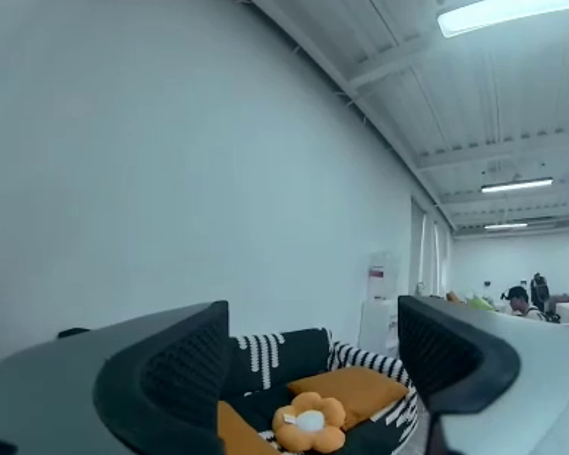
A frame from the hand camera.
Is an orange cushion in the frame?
yes
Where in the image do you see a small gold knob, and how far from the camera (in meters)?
I can't spot any small gold knob.
